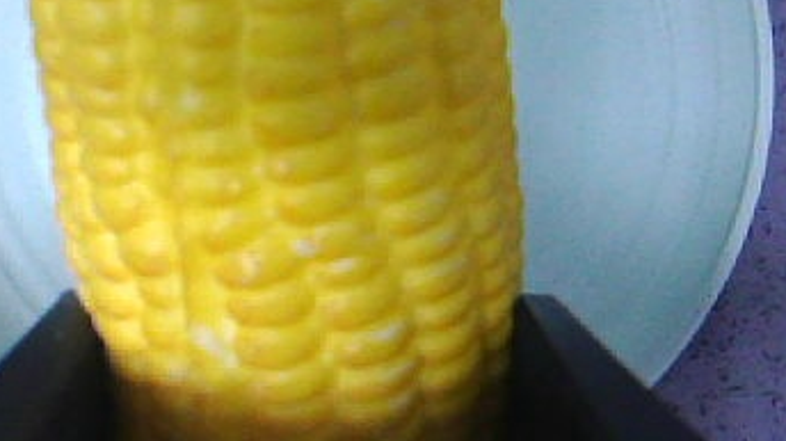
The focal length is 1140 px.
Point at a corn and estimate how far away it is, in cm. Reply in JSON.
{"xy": [273, 44], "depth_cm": 9.1}
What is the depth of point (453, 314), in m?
0.10
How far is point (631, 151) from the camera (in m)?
0.26
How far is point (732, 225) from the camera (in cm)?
24.6
